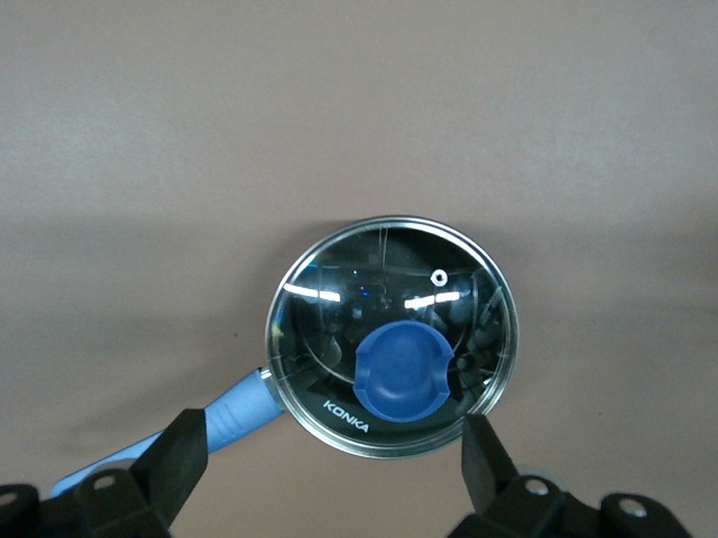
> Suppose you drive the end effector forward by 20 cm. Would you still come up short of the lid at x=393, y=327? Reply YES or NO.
NO.
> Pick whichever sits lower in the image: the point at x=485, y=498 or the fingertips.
In the image, the point at x=485, y=498 appears lower than the fingertips.
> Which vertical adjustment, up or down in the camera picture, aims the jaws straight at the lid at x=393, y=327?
To face the lid at x=393, y=327 head-on, the arm should shift in its camera frame up.
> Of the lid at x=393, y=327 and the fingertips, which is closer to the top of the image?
The lid at x=393, y=327 is nearer the top of the image than the fingertips.
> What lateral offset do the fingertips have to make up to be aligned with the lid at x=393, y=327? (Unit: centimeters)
The side offset from the fingertips to the lid at x=393, y=327 works out to 2.7 cm to the right.
